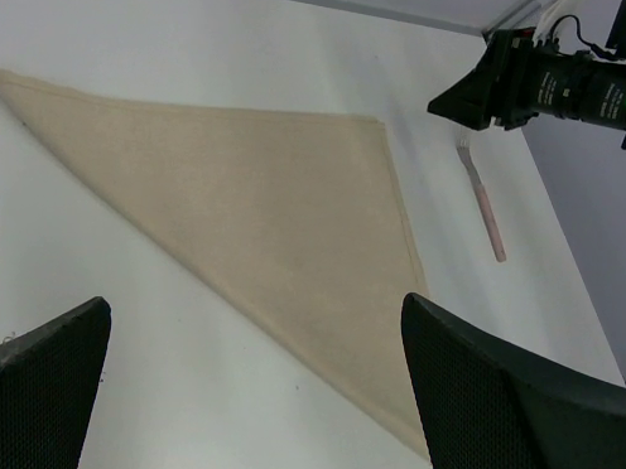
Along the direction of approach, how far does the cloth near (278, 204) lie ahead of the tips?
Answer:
30 cm
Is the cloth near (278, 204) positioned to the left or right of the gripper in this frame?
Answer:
right
